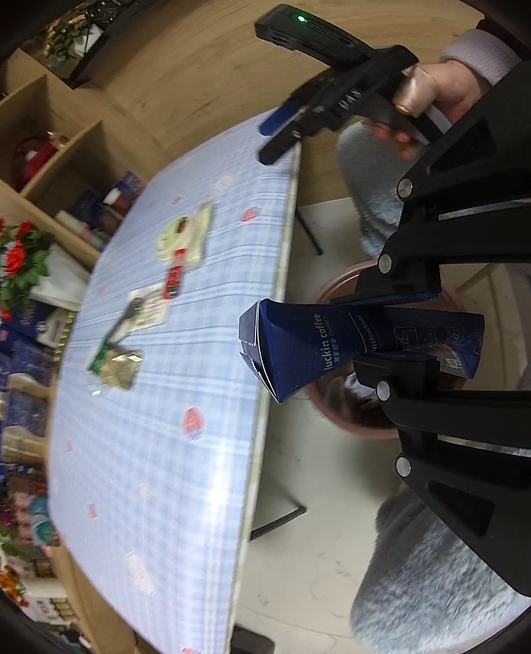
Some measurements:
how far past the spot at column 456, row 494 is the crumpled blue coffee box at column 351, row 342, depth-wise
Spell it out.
five centimetres
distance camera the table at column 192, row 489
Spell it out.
nineteen centimetres
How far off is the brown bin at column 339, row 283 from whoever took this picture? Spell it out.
thirty-nine centimetres
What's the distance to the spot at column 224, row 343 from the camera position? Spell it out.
twenty-four centimetres
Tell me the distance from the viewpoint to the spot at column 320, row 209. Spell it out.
ninety-three centimetres
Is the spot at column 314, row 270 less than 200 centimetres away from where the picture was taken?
yes
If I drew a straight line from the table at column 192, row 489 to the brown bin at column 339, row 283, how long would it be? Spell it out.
thirty-five centimetres
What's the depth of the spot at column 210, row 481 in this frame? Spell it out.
nineteen centimetres
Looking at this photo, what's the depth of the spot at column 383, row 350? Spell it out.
nine centimetres
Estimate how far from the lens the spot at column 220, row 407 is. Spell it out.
twenty-one centimetres
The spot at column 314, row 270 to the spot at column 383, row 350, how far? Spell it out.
seventy-eight centimetres
